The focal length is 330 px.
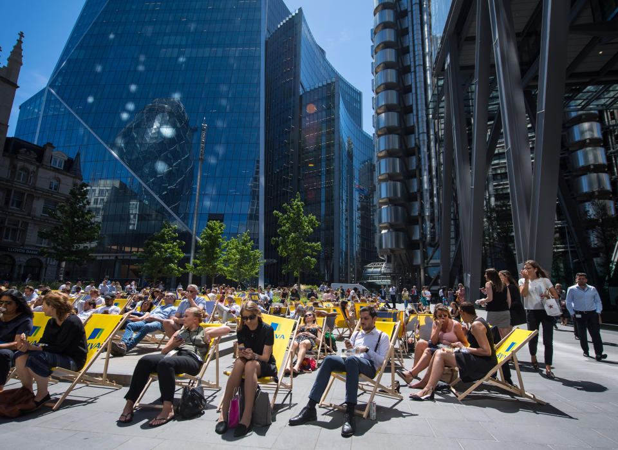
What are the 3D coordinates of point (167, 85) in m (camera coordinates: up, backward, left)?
(25.00, -59.81, 25.41)

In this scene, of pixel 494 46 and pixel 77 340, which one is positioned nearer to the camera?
pixel 77 340

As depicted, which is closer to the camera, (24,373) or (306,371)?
(24,373)

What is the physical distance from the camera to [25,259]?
37125 millimetres

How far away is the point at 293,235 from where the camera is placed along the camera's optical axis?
30.7 metres

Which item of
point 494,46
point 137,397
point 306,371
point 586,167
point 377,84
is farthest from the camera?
point 377,84

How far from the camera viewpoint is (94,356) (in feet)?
14.0

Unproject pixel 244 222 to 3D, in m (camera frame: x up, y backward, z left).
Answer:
(0.40, -51.34, 9.89)

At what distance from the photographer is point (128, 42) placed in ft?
213

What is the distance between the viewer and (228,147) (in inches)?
2175

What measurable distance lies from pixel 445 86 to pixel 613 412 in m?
22.3

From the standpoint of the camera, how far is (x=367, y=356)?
4.34m

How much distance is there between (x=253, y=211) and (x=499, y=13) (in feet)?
141

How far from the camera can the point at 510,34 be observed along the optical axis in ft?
39.5

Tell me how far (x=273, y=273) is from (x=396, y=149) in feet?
104

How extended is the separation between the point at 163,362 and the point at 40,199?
1868 inches

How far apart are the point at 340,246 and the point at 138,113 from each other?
42.4 meters

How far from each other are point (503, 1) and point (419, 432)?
14.9 meters

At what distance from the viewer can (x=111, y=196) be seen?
54594 millimetres

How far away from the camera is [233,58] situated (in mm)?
60562

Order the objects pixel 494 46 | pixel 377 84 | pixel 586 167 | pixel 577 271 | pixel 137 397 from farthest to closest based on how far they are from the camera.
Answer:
pixel 377 84, pixel 586 167, pixel 577 271, pixel 494 46, pixel 137 397

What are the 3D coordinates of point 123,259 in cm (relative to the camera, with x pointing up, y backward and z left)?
(-528, -5147, 2864)

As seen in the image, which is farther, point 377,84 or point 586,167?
point 377,84
